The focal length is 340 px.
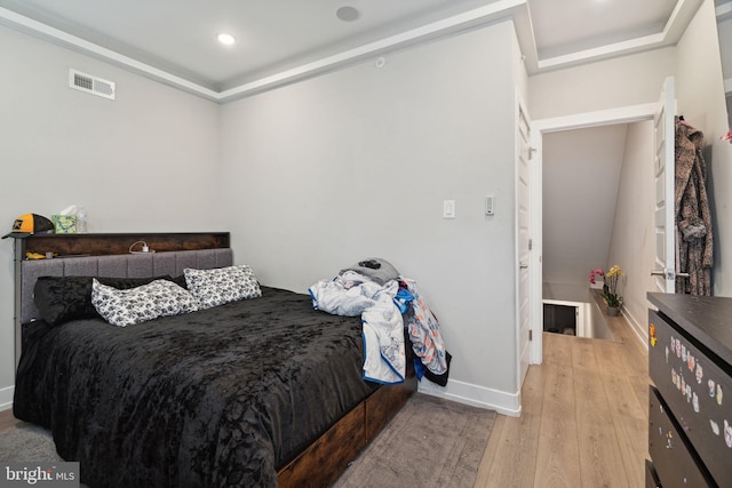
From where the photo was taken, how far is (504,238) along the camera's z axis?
2.19 m

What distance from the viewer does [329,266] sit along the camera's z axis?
2887 mm

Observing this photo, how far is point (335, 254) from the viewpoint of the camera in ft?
9.34

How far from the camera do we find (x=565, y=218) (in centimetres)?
492

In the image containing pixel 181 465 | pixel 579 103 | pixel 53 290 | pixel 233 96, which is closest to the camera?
pixel 181 465

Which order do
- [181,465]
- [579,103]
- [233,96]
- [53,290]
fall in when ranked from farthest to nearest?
[233,96] → [579,103] → [53,290] → [181,465]

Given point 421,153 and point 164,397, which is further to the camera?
point 421,153

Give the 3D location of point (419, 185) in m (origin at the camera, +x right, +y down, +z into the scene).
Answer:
(0.39, -0.42, 2.46)

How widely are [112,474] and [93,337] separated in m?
0.73

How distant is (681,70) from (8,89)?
461 centimetres

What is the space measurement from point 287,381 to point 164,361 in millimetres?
578

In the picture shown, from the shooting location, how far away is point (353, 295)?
2152 millimetres

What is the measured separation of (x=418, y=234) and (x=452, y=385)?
3.58 feet

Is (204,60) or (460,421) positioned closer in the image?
(460,421)

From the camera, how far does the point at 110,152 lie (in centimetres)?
274

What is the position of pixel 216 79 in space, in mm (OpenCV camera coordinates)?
(-1479, -1632, 3357)

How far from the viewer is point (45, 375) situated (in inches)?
76.5

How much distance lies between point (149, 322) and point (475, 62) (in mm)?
2660

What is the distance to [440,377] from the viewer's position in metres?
2.30

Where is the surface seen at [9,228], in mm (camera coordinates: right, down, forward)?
(-2359, -106, 2244)

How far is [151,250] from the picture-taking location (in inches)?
116

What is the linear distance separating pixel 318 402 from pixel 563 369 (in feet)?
7.67

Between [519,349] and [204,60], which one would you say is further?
[204,60]
